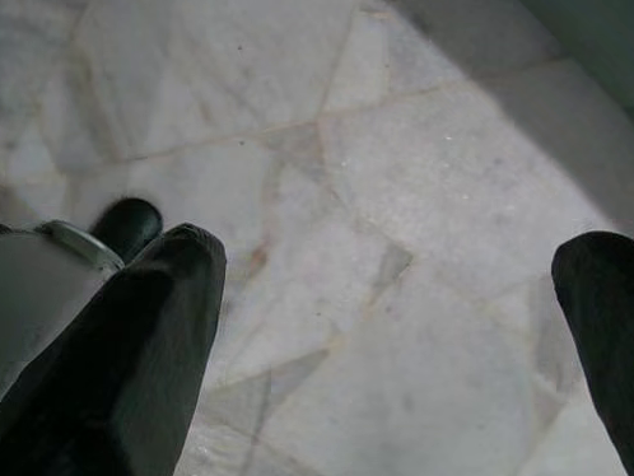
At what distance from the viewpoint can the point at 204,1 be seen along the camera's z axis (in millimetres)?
607

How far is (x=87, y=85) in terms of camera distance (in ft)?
1.987

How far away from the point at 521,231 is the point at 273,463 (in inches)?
18.11

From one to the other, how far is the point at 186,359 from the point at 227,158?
22.57 inches

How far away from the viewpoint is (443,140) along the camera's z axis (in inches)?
26.19

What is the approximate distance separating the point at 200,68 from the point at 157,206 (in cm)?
17.5

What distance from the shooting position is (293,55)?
62.8cm

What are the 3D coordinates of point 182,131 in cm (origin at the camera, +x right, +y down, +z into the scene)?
(-16.2, -12.9, 62.6)

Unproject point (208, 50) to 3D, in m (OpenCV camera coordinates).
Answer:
(-0.131, -0.226, 0.616)

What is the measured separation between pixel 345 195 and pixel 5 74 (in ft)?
1.362

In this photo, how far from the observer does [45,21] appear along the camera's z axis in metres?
0.589

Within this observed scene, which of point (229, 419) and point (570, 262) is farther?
point (229, 419)

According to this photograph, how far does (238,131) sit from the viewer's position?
2.079 ft

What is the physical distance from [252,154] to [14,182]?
0.898ft

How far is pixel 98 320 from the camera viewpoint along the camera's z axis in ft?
0.227

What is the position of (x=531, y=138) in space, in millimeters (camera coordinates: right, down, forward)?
(297, -138, 686)

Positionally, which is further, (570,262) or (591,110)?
(591,110)

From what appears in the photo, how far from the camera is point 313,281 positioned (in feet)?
2.190

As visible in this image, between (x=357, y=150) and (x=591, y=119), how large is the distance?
35.1 cm

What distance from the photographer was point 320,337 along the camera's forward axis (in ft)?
2.229

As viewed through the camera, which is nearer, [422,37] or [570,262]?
[570,262]
